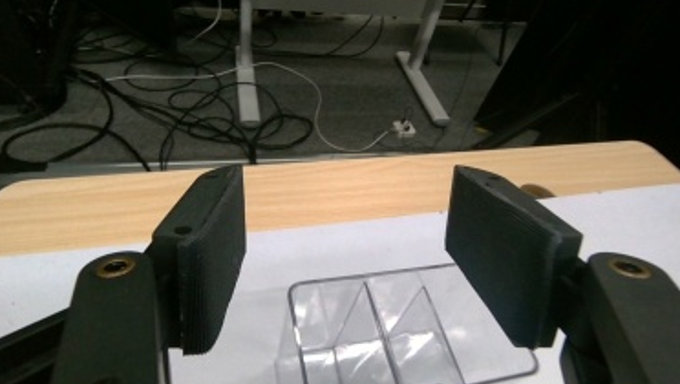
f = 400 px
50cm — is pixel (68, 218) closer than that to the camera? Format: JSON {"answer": true}
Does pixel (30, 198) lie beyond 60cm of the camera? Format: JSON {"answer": false}
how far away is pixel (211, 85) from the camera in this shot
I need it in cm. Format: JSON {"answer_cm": 143.6}
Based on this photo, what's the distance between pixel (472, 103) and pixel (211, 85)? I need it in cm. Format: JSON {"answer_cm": 105.6}
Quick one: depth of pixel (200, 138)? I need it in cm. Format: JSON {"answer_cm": 125.9}
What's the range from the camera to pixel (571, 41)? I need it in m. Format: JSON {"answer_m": 1.213}
